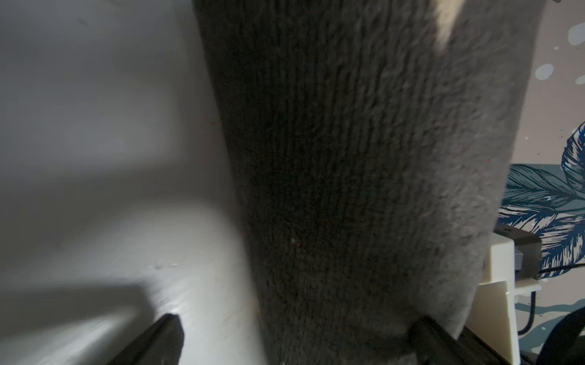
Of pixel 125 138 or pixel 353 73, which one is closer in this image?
pixel 353 73

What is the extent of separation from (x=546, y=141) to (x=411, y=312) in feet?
1.783

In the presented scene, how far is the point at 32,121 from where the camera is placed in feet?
0.231

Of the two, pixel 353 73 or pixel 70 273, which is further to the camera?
pixel 70 273

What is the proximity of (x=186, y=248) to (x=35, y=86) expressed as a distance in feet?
0.232

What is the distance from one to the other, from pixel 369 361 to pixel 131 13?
15.3cm

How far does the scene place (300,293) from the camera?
91 mm

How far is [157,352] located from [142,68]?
0.094 metres

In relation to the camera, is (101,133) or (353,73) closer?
(353,73)

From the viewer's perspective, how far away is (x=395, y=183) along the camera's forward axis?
0.218 ft

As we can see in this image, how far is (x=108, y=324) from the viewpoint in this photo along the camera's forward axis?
0.088 meters

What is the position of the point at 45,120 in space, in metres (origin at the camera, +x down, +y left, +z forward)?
(-0.017, 0.072, 0.072)

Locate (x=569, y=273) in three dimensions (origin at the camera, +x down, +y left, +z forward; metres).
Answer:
(0.158, -0.512, 0.419)

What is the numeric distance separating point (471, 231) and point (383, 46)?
63mm

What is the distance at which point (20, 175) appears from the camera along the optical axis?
0.070m

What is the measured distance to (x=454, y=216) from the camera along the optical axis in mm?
72

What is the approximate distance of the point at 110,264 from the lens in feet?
0.288

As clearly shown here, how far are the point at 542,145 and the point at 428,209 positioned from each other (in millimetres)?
547

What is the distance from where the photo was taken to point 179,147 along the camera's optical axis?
105 mm

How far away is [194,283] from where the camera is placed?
0.113 m

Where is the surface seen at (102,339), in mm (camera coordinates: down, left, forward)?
(53, 69, 87)
